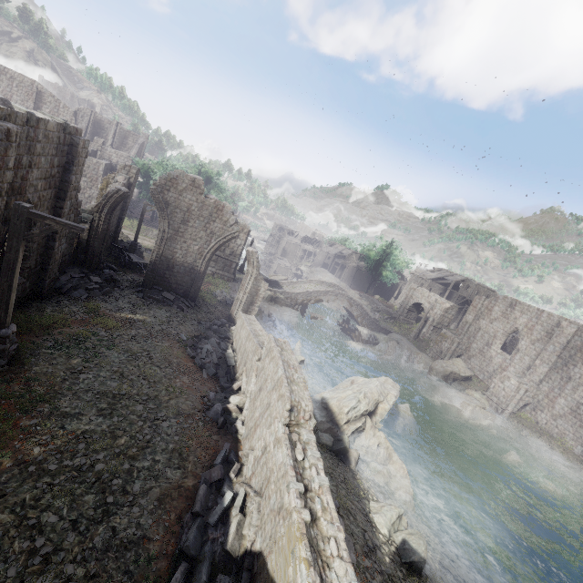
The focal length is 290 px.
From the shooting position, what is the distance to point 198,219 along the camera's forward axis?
58.3 ft

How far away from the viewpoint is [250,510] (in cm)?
650

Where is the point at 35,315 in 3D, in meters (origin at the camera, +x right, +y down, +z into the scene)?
(-10.07, 0.95, 11.45)

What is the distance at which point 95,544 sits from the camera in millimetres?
5387

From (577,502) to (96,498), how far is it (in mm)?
28060

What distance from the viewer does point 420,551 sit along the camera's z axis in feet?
30.1

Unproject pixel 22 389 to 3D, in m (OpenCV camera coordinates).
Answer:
(-7.35, 2.67, 7.96)

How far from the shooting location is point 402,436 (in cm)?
2014

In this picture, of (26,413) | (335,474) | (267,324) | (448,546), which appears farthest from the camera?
(267,324)

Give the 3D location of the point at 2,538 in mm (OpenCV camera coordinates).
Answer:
(-4949, 4232, 4988)

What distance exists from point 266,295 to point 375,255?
1560 inches

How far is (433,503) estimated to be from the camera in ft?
48.8

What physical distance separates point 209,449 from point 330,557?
4.96 metres

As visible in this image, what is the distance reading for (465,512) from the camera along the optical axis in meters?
15.5

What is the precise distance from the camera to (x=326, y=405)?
632 inches

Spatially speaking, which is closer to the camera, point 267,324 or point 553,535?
point 553,535

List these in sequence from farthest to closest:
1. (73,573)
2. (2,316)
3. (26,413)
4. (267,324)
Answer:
(267,324) > (2,316) > (26,413) > (73,573)

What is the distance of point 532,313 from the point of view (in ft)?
99.6

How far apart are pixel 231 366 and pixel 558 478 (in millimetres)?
25301

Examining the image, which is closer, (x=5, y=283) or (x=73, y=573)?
(x=73, y=573)

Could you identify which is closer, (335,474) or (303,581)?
(303,581)

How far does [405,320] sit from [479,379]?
579 inches

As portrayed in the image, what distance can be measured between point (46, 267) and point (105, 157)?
4771 centimetres
